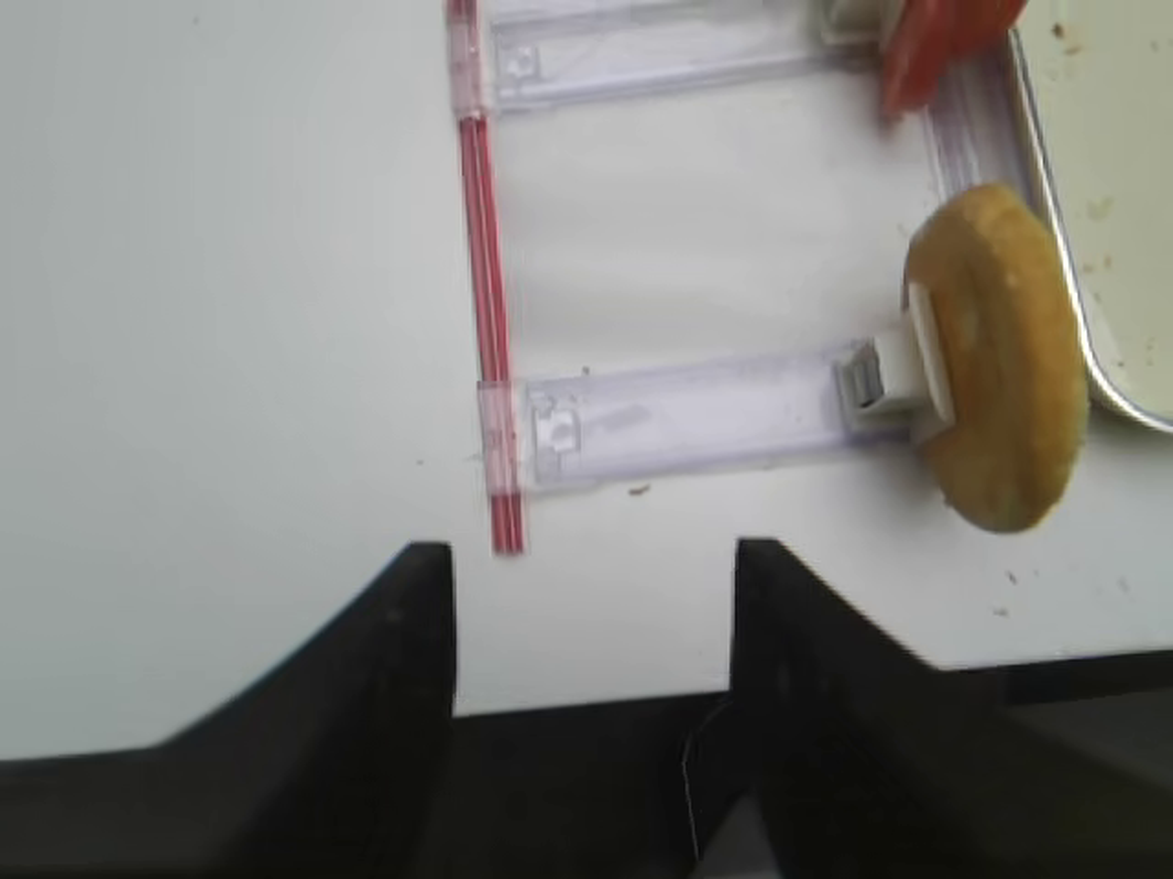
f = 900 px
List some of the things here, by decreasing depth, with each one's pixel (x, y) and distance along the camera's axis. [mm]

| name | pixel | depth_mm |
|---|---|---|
| clear plastic strip | [552, 54] | 331 |
| red object | [475, 151] | 325 |
| clear plastic strip | [567, 433] | 302 |
| metal tray | [1124, 350] | 295 |
| red object | [928, 35] | 272 |
| white plastic clip | [900, 374] | 255 |
| brown oval sponge | [992, 273] | 216 |

